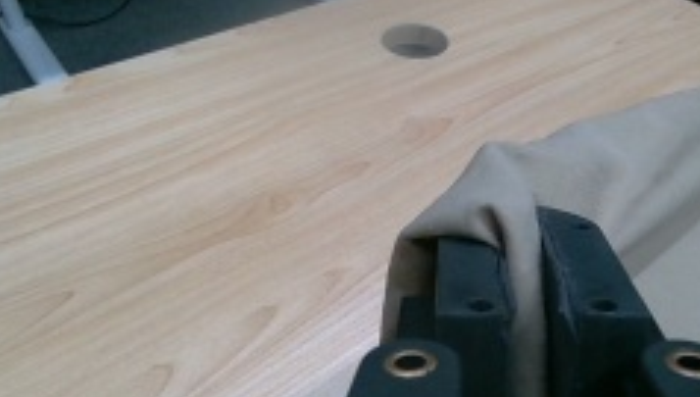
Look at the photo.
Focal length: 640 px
estimated 3D distance, the spot at pixel [639, 248] to the spot at pixel [219, 219] (inches): 10
the spot at pixel [130, 239] vs the spot at pixel [527, 383] closest: spot at pixel [527, 383]
distant one of the spot at pixel [195, 219], the spot at pixel [51, 130]: spot at pixel [51, 130]
farther from viewpoint the spot at pixel [422, 342] vs the spot at pixel [219, 219]: spot at pixel [219, 219]
line length the spot at pixel [195, 219] to the spot at pixel [422, 342] (inches): 11
measured distance the spot at pixel [527, 383] to the spot at pixel [51, 130] (inches): 15
range to the spot at pixel [639, 248] (inches): 6
